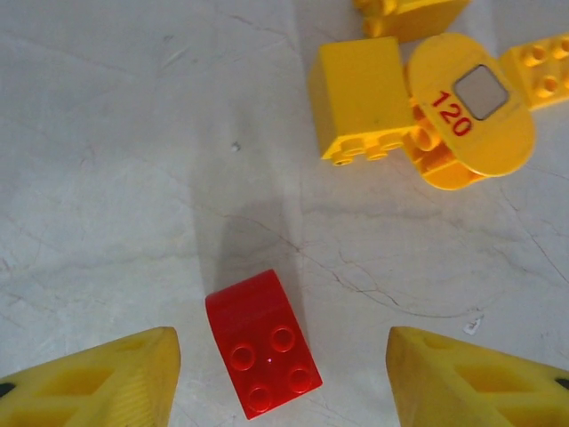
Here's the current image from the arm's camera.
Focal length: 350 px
[request] Calculate the distance from pixel (230, 22) to pixel (540, 263). Answer in inches.
[reply] 7.4 in
[request] i need the depth for the red lego at (262, 356)
Answer in inches.
[reply] 5.2 in
[request] Range to pixel (125, 376) (inches)?
[reply] 2.6 in
[request] Which is more close to camera, the block at (359, 98) or pixel (540, 263)?
[reply] the block at (359, 98)
[request] distance camera pixel (533, 175)
Answer in inches.
[reply] 6.7 in
[request] Calculate the distance from the block at (359, 98) to pixel (373, 281). Answer in inches.
[reply] 3.1 in
